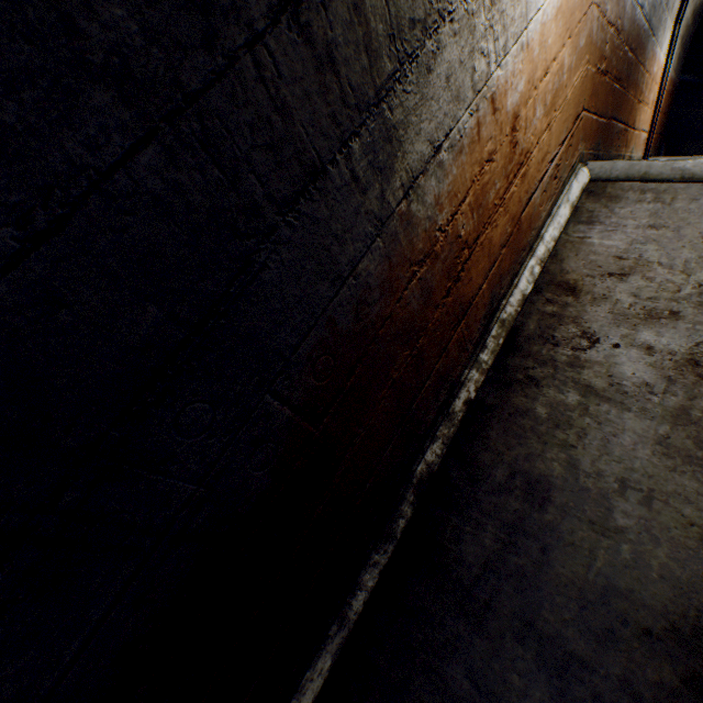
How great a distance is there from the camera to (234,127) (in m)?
0.80

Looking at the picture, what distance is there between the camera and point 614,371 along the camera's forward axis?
7.25ft

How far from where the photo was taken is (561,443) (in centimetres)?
212

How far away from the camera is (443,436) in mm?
2350

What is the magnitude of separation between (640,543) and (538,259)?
77.4 inches

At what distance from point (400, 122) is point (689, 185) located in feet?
9.31

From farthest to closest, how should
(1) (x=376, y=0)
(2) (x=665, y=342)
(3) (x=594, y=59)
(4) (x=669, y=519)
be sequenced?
(3) (x=594, y=59) > (2) (x=665, y=342) > (4) (x=669, y=519) > (1) (x=376, y=0)

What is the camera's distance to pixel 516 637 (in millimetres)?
1764

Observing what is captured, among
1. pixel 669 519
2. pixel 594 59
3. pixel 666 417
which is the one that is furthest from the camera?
pixel 594 59

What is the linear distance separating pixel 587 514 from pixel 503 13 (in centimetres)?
244

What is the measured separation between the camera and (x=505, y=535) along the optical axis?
6.56 feet

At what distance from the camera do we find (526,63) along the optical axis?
178cm

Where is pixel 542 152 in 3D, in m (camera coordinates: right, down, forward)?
(1.25, -1.30, 2.30)

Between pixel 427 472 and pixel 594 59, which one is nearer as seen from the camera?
pixel 427 472

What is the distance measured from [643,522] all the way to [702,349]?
1.10 meters

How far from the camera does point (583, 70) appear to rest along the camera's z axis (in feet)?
7.97

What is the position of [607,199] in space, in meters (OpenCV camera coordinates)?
(2.12, -1.26, 2.90)

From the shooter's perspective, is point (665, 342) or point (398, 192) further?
point (665, 342)

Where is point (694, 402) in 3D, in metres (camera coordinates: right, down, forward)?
(1.92, 0.29, 1.96)

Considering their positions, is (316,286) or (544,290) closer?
(316,286)

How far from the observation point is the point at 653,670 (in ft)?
5.03

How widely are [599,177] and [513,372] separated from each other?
201cm

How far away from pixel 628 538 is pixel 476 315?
1418mm
